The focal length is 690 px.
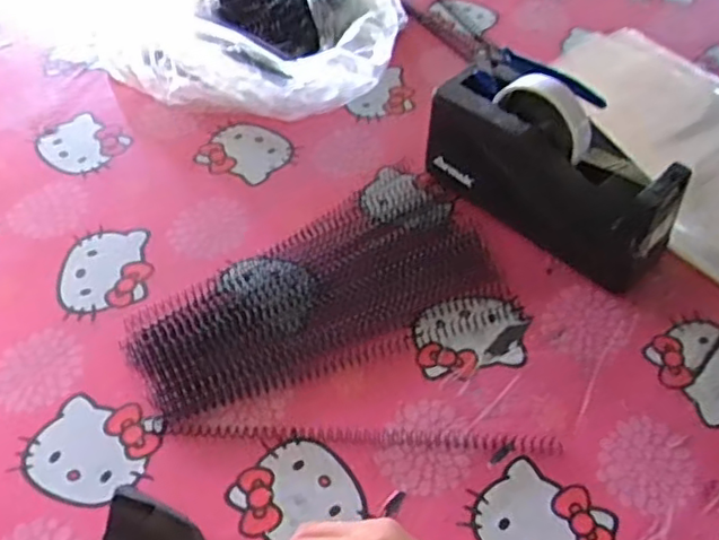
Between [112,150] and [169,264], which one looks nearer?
[169,264]

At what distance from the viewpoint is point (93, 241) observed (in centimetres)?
57.1

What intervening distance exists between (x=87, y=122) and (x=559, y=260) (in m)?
0.46

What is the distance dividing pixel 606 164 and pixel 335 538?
1.078 feet

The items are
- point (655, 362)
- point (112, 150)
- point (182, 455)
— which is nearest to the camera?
point (182, 455)

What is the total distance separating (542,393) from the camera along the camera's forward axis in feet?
1.60

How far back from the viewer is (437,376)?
497 millimetres

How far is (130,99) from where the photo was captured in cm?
69.3

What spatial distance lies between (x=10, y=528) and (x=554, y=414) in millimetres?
359

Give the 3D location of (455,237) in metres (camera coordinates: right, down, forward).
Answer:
(0.079, -0.027, 0.570)

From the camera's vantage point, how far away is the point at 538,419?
474mm

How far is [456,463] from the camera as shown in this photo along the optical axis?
1.487 feet

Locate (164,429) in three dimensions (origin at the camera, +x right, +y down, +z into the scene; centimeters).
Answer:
(-13.1, 10.7, 46.4)

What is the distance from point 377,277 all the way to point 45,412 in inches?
10.06

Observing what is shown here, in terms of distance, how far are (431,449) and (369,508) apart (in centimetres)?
5.8

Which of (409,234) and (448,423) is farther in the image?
(409,234)

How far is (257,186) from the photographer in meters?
0.61

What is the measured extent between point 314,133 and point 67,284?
10.31 inches

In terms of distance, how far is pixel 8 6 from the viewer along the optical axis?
0.79 meters

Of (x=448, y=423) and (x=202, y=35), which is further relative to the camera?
(x=202, y=35)

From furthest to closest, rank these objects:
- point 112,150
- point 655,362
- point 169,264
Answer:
point 112,150
point 169,264
point 655,362

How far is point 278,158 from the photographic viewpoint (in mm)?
636

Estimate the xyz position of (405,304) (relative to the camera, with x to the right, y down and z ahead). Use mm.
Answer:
(35, 26, 529)
